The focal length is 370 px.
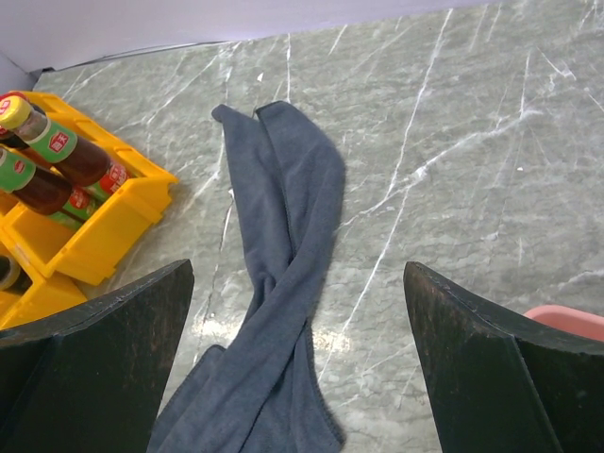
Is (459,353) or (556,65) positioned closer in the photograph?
(459,353)

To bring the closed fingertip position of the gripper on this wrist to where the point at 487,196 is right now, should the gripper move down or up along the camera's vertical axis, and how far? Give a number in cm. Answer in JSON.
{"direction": "up", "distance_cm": 4.8}

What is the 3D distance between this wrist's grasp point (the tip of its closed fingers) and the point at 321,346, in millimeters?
242

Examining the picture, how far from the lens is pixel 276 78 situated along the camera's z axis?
549 mm

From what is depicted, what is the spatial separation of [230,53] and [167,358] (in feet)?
1.922

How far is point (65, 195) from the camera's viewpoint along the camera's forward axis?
43.0 cm

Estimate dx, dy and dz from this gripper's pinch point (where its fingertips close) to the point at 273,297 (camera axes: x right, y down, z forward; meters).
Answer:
(-0.030, 0.055, 0.222)

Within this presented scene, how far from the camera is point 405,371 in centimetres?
33.8

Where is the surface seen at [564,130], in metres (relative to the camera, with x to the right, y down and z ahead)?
(0.275, -0.101, 0.395)

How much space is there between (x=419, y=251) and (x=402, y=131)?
0.514 ft

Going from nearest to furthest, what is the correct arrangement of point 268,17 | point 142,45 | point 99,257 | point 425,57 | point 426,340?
point 426,340 < point 99,257 < point 425,57 < point 268,17 < point 142,45

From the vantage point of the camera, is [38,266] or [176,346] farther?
[38,266]

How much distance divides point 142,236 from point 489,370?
48.7cm

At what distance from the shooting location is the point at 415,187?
0.414 metres

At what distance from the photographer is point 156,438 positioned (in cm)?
36.7

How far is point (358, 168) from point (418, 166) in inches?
2.74

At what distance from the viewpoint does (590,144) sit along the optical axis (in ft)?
1.251

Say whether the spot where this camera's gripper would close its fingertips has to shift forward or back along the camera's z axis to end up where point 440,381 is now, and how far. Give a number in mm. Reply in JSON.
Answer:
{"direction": "back", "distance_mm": 42}

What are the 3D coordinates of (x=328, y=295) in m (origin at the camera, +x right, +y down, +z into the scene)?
(0.021, 0.074, 0.388)

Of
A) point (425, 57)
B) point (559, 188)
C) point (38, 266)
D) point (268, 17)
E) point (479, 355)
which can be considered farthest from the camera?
point (268, 17)

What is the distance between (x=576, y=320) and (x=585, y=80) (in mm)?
309

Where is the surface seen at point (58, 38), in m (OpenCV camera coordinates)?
(-0.467, -0.349, 0.686)

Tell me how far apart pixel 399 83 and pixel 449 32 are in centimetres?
10.5

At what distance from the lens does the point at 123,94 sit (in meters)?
0.637

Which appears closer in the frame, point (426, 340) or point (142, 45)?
point (426, 340)

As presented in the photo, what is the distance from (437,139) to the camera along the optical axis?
0.432m

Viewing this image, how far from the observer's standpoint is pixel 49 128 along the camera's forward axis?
37.7 cm
